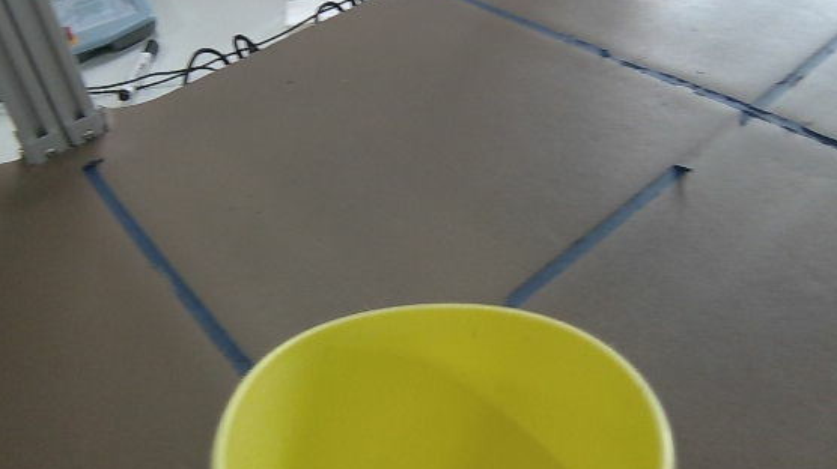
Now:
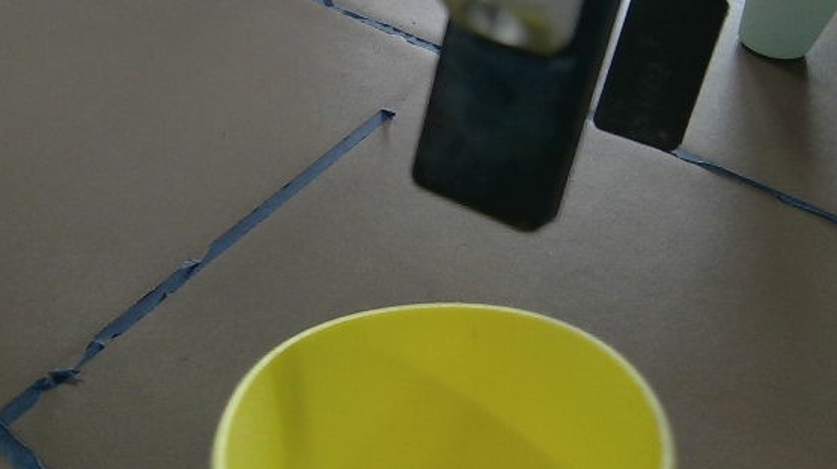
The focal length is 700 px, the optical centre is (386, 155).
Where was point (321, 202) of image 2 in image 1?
[616, 260]
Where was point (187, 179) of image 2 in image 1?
[477, 229]
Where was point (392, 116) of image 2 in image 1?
[686, 172]
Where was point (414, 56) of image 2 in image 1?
[704, 108]
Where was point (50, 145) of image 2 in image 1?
[349, 189]
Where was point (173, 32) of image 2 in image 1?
[451, 84]
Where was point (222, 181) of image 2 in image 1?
[511, 232]
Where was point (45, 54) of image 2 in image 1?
[339, 105]
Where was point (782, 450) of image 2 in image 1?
out of view
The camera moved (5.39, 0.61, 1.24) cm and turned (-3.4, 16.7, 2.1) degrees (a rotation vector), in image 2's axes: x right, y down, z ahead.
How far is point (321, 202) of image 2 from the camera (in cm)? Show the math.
Match in image 1: (616, 260)
Lens distortion: small
Without the rotation = (616, 260) rotated by (3.4, -16.7, -2.1) degrees = (406, 209)
Shift in x = 406 − 321 = 85 px
Pixels from centre = 406 − 386 = 20 px
Depth = (focal length × move right − pixels from centre × move ahead) / shift = (700 × 5.39 − 20 × 1.24) / 85 = (3773 − 24.8) / 85 = 3748.2 / 85 = 44.1 cm
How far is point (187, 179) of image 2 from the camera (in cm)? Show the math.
Match in image 1: (477, 229)
Lens distortion: small
Without the rotation = (477, 229) rotated by (3.4, -16.7, -2.1) degrees = (273, 188)
Shift in x = 273 − 187 = 86 px
Pixels from centre = 273 − 386 = -113 px
Depth = (focal length × move right − pixels from centre × move ahead) / shift = (700 × 5.39 − (-113) × 1.24) / 86 = (3773 − (-140.12)) / 86 = 3913.12 / 86 = 45.5 cm
